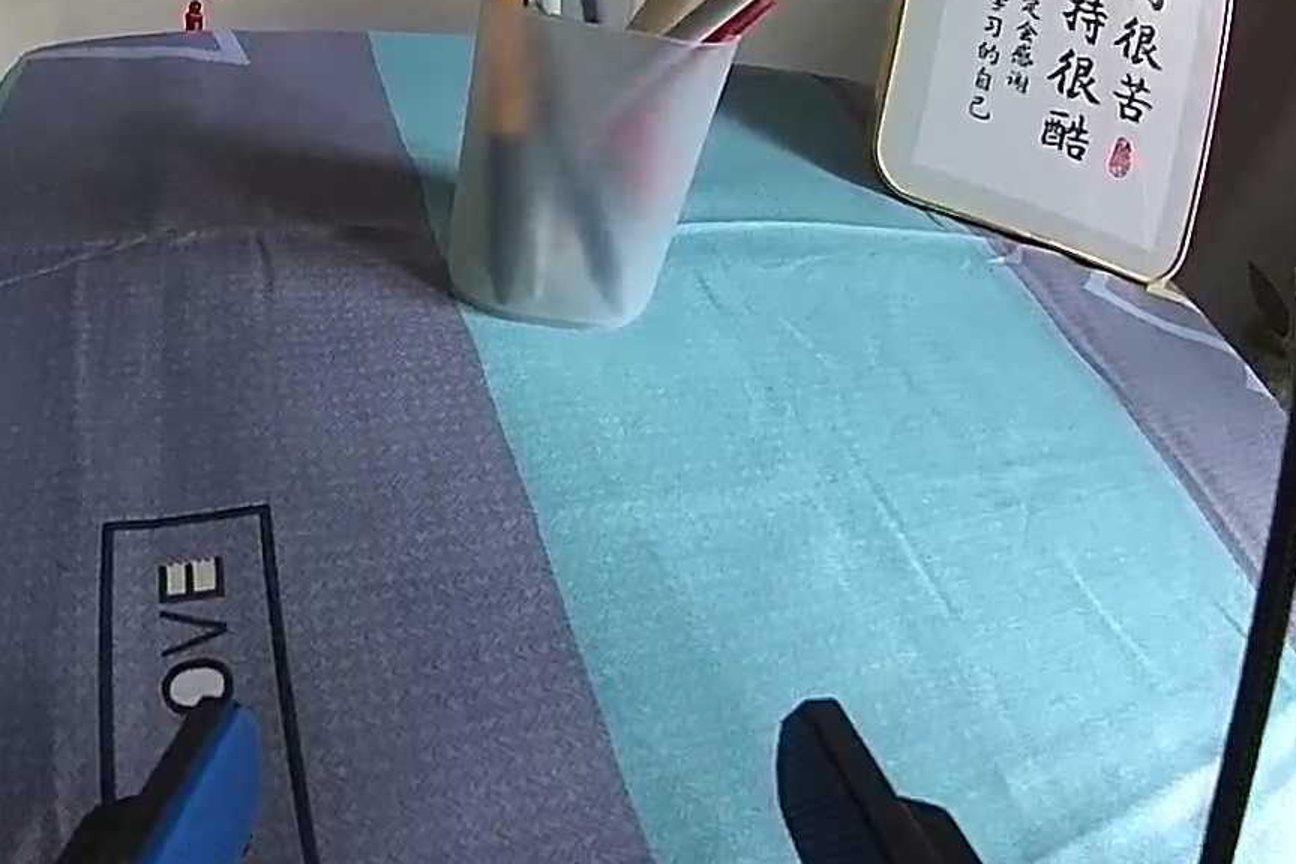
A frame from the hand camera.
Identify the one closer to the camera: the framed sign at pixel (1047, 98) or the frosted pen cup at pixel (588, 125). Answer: the frosted pen cup
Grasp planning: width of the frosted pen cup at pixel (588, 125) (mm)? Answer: 64 millimetres
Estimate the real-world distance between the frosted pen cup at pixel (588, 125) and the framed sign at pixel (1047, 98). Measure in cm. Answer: 28.7 centimetres
